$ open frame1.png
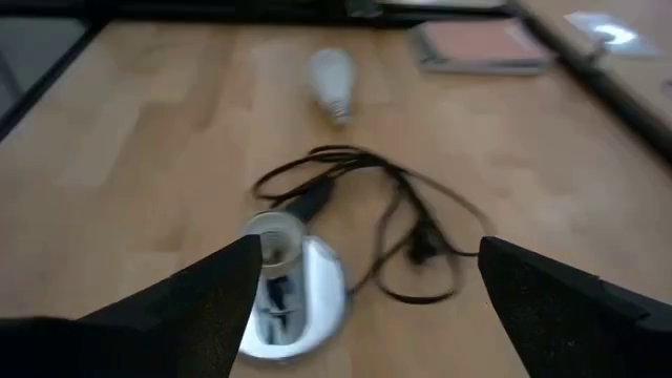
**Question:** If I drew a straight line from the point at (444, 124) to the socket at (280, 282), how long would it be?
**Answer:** around 300 millimetres

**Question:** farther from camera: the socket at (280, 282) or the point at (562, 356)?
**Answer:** the socket at (280, 282)

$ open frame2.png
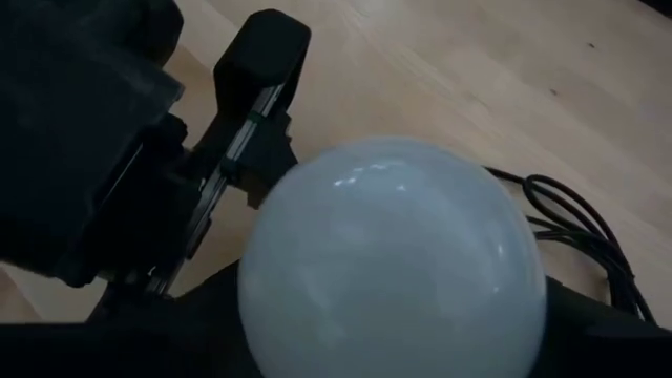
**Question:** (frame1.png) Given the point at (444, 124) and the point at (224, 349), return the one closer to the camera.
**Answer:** the point at (224, 349)

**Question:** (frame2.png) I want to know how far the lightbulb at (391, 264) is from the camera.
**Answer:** around 64 millimetres

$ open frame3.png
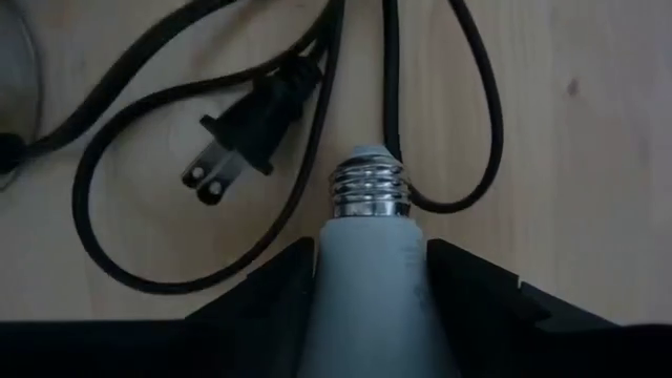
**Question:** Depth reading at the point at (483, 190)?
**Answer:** around 136 millimetres

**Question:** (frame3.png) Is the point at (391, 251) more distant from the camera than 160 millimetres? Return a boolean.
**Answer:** false

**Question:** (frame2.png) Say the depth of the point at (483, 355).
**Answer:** around 63 millimetres

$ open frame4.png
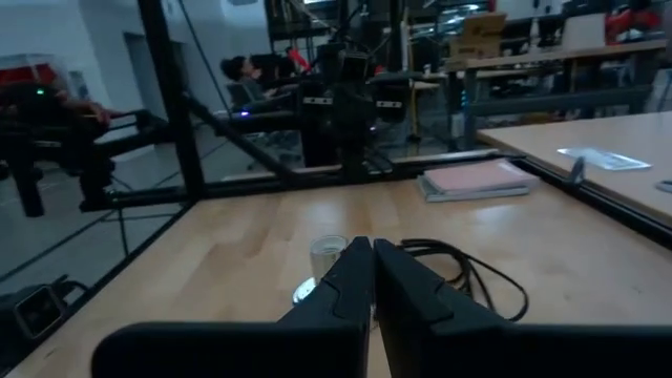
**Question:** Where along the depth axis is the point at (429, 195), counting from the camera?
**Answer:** around 625 millimetres

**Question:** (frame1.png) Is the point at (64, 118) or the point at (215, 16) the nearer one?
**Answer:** the point at (64, 118)

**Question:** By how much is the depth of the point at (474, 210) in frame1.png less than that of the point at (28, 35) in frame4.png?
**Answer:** 3207 millimetres

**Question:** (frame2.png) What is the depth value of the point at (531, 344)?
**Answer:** around 67 millimetres

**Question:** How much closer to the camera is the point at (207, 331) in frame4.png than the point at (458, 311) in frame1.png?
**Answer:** 224 millimetres

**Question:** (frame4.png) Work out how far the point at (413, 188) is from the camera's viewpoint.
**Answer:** around 696 millimetres

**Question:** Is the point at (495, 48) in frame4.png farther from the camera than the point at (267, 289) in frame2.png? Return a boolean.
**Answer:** true

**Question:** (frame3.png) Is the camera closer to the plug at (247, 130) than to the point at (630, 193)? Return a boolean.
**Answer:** true

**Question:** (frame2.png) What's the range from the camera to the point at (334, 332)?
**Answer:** around 63 millimetres

